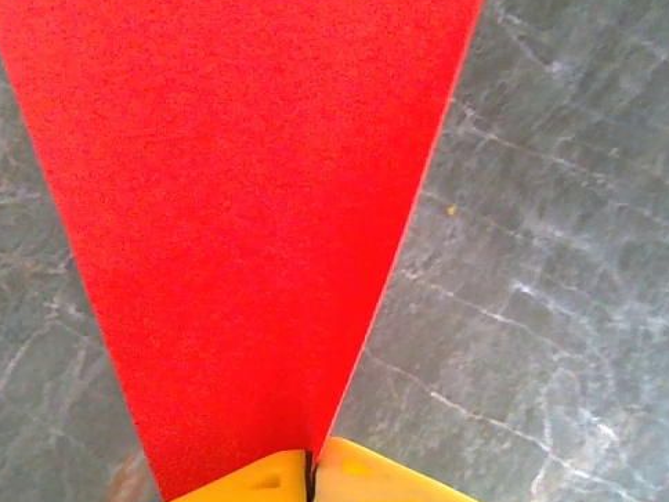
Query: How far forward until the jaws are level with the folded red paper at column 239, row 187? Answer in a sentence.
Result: Projected onto the approach axis, the distance from the fingertips to the folded red paper at column 239, row 187 comes to 3 centimetres.
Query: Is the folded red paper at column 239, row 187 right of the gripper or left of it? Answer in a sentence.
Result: To line up with the folded red paper at column 239, row 187, the gripper must shift left.
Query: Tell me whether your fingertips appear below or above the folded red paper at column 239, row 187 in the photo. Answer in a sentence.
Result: The fingertips appear below the folded red paper at column 239, row 187 in the photo.
